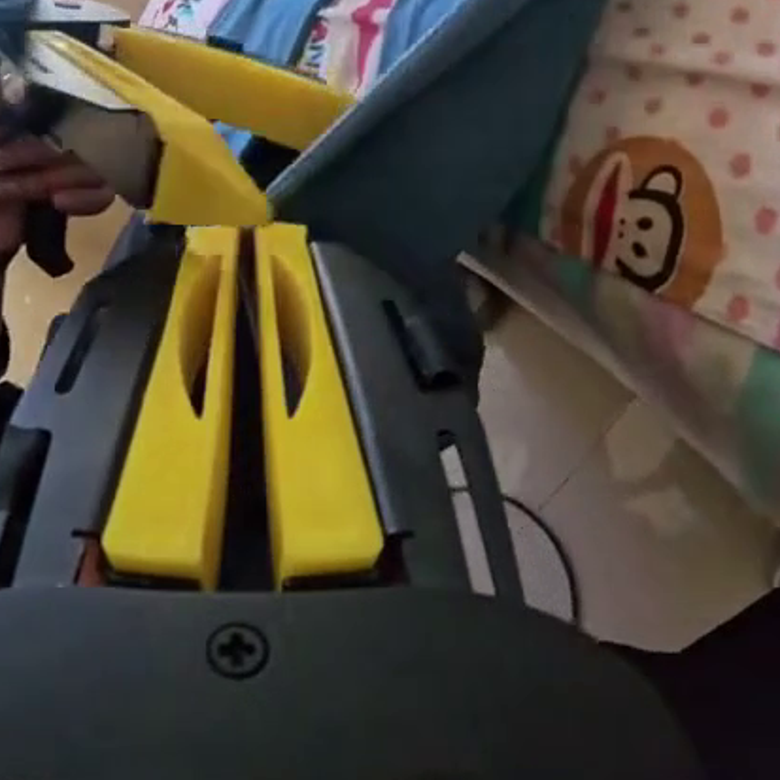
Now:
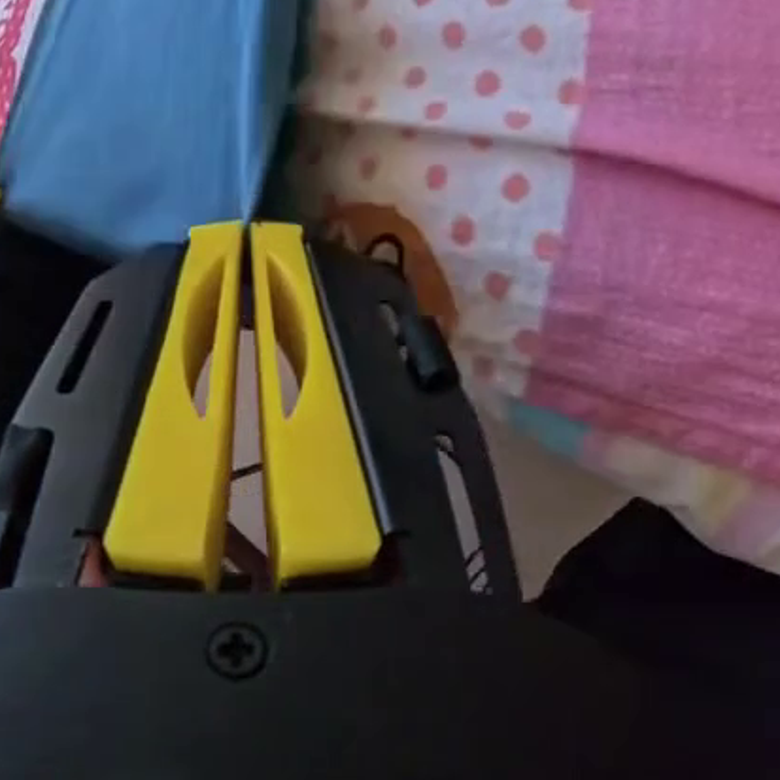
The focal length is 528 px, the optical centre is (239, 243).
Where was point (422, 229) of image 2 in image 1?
[702, 162]
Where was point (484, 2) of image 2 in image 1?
out of view
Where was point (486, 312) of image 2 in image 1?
[752, 245]
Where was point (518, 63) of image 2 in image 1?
out of view
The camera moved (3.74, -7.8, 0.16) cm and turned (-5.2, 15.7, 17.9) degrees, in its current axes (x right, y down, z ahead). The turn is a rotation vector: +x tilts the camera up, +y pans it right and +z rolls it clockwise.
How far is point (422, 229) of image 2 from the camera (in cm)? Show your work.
Same point in image 1: (702, 162)
Lens distortion: too large to triangulate
Depth ≈ 16.8 cm
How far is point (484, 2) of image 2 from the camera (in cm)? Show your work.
Same point in image 1: out of view, so can't triangulate
Depth ≈ 15.4 cm
